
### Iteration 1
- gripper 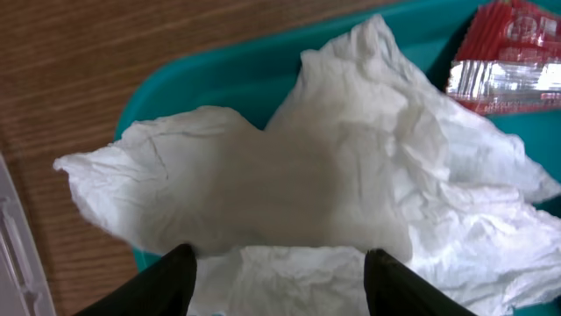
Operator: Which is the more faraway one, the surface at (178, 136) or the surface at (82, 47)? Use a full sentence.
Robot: Of the surface at (178, 136) and the surface at (82, 47), the more remote from the camera is the surface at (82, 47).
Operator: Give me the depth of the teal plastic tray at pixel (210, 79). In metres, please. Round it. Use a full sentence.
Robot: The range from the camera to the teal plastic tray at pixel (210, 79) is 0.12 meters.

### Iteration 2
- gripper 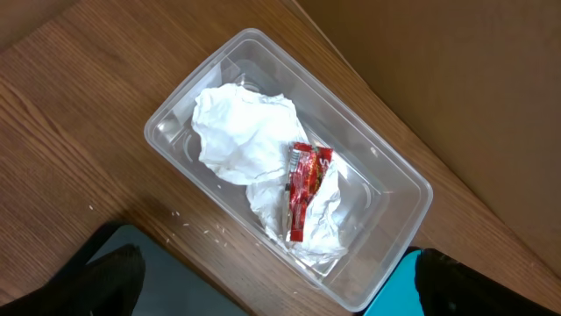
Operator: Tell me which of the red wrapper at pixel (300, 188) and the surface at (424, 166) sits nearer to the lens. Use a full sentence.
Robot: From the camera's viewpoint, the closer of the red wrapper at pixel (300, 188) and the surface at (424, 166) is the red wrapper at pixel (300, 188).
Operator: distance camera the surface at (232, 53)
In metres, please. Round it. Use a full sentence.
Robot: From the viewpoint of this photo, the surface at (232, 53) is 0.35 meters away.
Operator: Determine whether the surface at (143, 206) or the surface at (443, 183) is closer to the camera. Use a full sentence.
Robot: Looking at the surface at (143, 206) and the surface at (443, 183), what sits nearer the lens is the surface at (143, 206).
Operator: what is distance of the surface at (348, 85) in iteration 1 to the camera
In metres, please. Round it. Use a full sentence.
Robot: The depth of the surface at (348, 85) in iteration 1 is 0.10 meters.
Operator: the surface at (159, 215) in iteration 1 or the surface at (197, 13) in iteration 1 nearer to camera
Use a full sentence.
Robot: When the surface at (159, 215) in iteration 1 and the surface at (197, 13) in iteration 1 are compared by distance to the camera, the closer is the surface at (159, 215) in iteration 1.
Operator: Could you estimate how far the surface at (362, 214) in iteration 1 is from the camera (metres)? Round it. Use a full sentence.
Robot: Measured from the camera, the surface at (362, 214) in iteration 1 is 0.10 meters away.
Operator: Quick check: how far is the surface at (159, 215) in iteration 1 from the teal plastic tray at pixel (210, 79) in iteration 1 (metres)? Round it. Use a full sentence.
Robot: The teal plastic tray at pixel (210, 79) in iteration 1 lies at a distance from the surface at (159, 215) in iteration 1 of about 0.06 meters.
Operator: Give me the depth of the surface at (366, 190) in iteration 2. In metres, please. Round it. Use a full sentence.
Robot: The z-distance from the camera to the surface at (366, 190) in iteration 2 is 0.45 meters.
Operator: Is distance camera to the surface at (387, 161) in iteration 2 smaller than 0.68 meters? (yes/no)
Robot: yes
